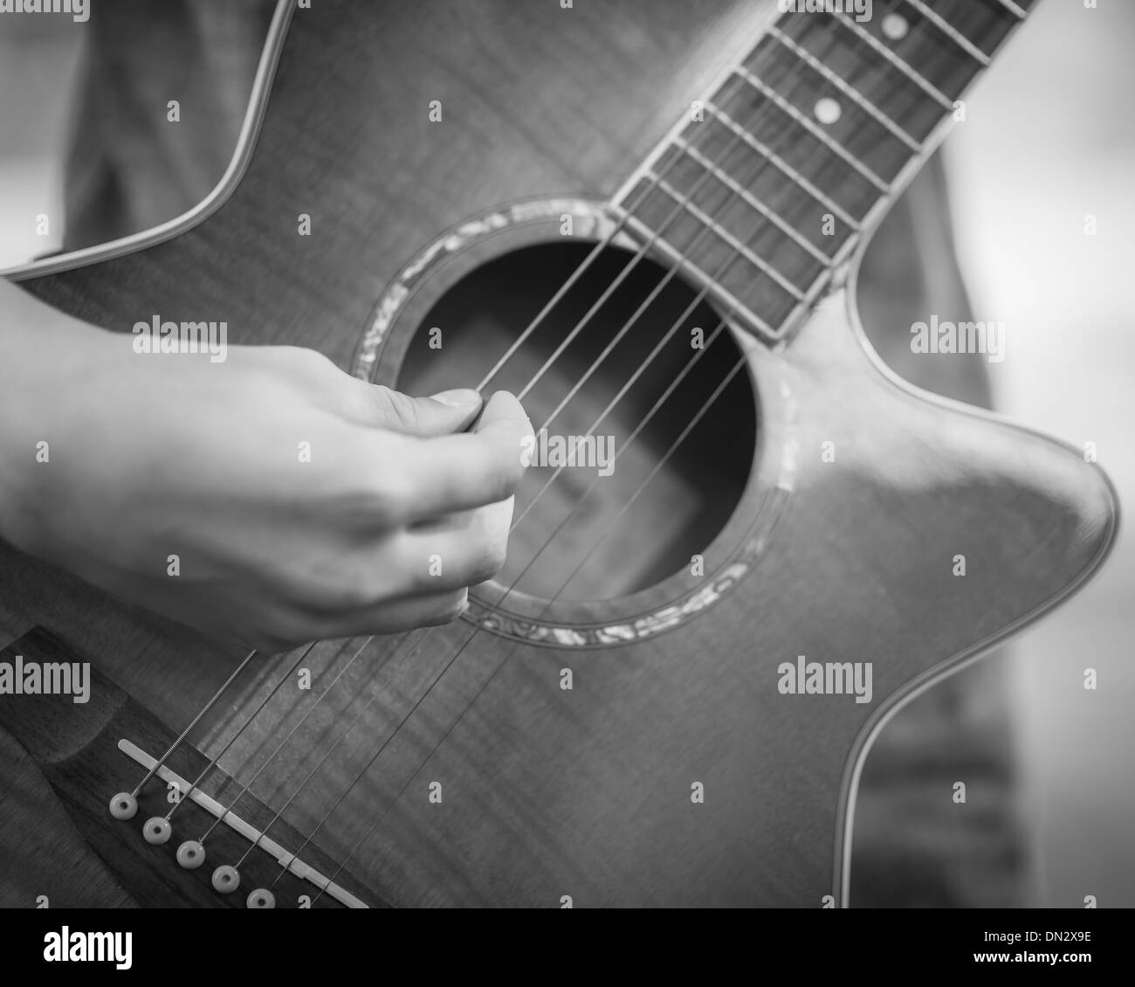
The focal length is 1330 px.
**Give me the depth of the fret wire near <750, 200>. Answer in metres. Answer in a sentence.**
Relative to the camera, the fret wire near <750, 200> sits at a depth of 0.351 metres.

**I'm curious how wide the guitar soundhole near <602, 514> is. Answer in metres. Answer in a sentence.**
For the guitar soundhole near <602, 514>, the width is 0.102 metres.

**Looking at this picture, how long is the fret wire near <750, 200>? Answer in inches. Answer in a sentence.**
The physical length of the fret wire near <750, 200> comes to roughly 2.1 inches.

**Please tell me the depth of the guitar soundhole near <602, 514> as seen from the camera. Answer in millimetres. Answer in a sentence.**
Looking through the camera, the guitar soundhole near <602, 514> is about 383 millimetres away.

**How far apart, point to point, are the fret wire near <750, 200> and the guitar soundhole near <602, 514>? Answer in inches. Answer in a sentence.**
The distance of the fret wire near <750, 200> from the guitar soundhole near <602, 514> is about 3.8 inches.

